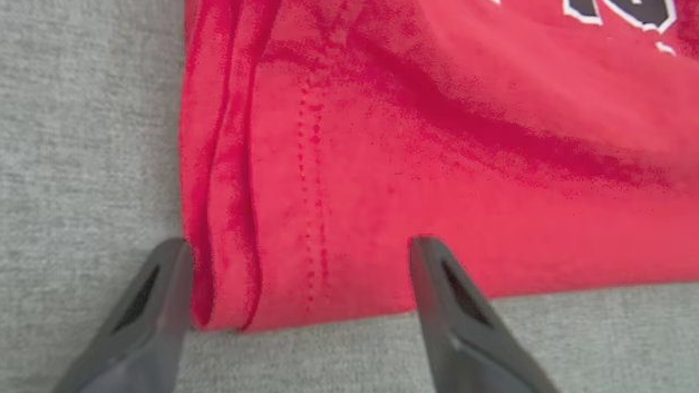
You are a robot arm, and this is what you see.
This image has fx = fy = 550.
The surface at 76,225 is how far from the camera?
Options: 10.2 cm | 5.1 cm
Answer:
10.2 cm
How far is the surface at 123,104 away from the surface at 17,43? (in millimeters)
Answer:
23 mm.
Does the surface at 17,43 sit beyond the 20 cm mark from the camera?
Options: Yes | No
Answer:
No
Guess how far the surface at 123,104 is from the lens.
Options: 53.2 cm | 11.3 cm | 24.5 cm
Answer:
11.3 cm
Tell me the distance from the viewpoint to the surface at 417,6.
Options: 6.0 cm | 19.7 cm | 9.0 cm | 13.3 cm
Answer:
13.3 cm
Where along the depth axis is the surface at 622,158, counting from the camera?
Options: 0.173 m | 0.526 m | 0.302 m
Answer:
0.173 m
